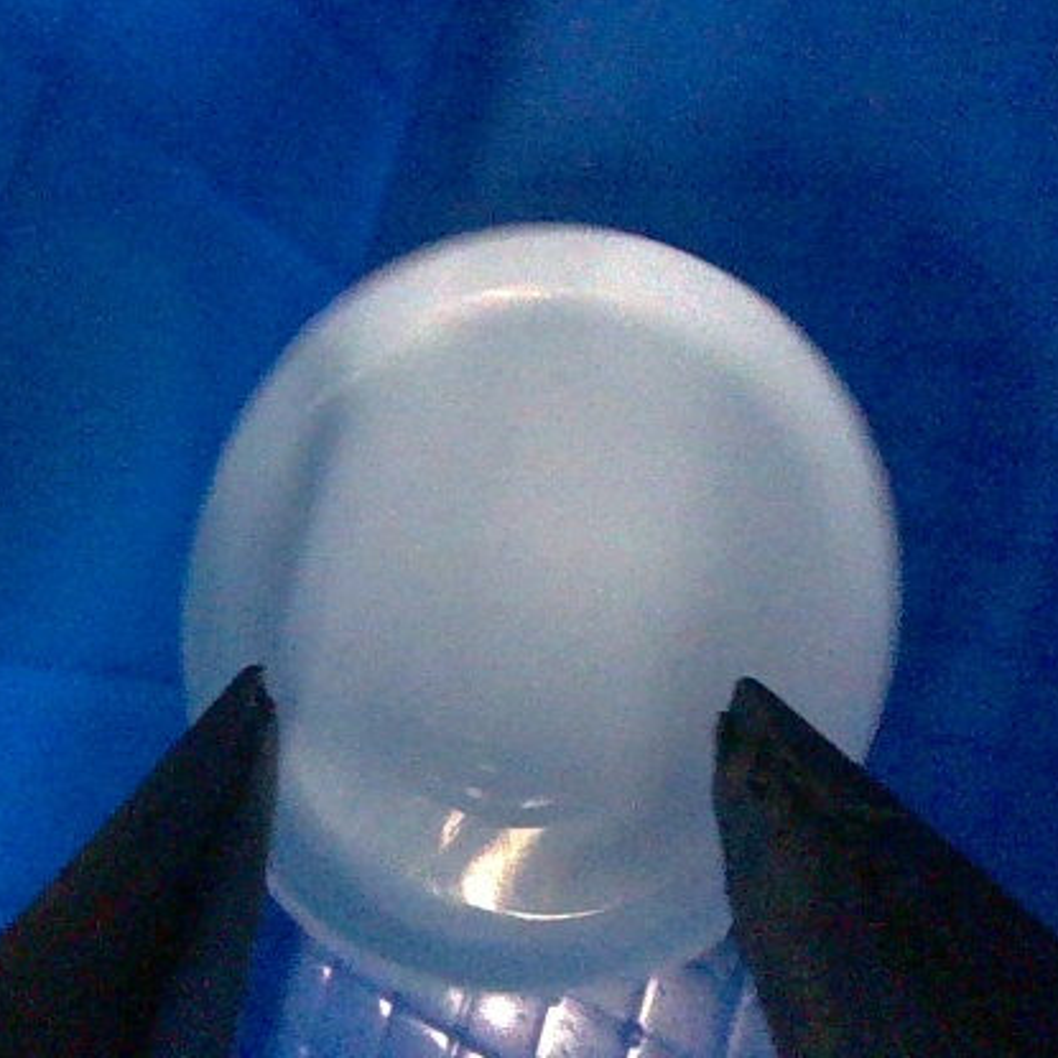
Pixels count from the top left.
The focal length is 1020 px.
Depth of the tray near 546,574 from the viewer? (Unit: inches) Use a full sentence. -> The tray near 546,574 lies at roughly 11.1 inches from the camera.
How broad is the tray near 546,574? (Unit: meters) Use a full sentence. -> The real width of the tray near 546,574 is roughly 0.185 meters.
